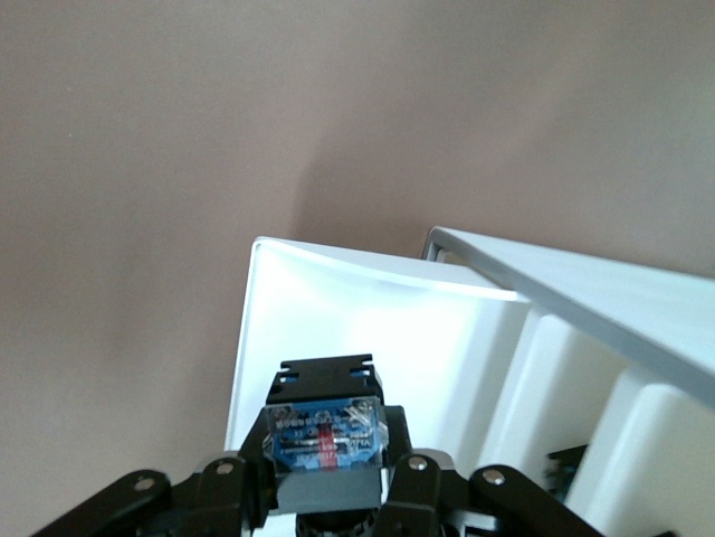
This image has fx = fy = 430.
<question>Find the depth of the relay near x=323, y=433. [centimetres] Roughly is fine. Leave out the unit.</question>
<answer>13</answer>
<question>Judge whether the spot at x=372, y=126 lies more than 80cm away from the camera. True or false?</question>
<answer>False.</answer>
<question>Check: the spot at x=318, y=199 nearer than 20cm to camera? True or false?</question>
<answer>False.</answer>
